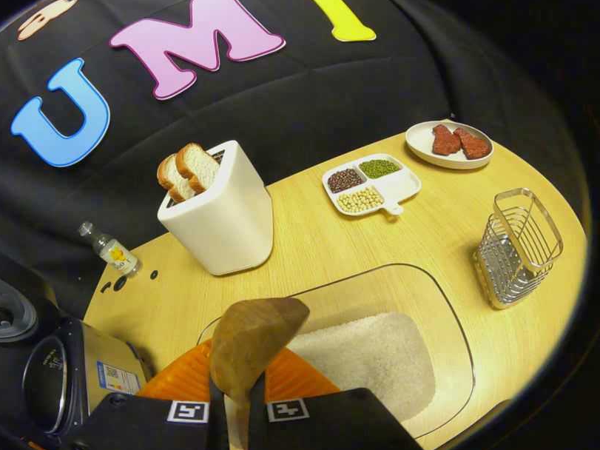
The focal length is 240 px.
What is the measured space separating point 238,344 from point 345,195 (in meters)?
0.377

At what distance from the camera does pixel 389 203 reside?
0.370 metres

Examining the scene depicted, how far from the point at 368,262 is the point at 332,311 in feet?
0.302

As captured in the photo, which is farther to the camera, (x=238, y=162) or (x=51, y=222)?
(x=51, y=222)

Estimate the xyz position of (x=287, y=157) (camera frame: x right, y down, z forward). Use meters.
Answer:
(-0.026, -0.205, 0.617)

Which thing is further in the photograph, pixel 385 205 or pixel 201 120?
pixel 201 120

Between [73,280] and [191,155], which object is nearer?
[191,155]

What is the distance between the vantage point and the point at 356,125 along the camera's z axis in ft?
2.062

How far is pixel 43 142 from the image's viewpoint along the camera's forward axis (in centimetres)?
28.9

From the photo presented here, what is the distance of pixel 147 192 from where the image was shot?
0.524 m

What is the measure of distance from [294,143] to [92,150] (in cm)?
52.9

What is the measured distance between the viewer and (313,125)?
0.588 meters

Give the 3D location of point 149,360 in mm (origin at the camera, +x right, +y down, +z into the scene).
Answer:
(-233, 262, 275)

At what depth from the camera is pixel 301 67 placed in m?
0.483

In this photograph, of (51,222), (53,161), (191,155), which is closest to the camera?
(191,155)

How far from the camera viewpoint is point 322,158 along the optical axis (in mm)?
654

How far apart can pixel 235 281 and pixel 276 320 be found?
300mm

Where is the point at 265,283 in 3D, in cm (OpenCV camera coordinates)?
(-4.9, 10.0, 34.9)

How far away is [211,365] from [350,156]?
0.549 metres

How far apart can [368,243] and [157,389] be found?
0.328 m

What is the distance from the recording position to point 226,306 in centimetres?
33.3

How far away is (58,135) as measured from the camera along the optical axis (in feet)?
1.010

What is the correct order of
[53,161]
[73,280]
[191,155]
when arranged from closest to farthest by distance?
[191,155]
[53,161]
[73,280]
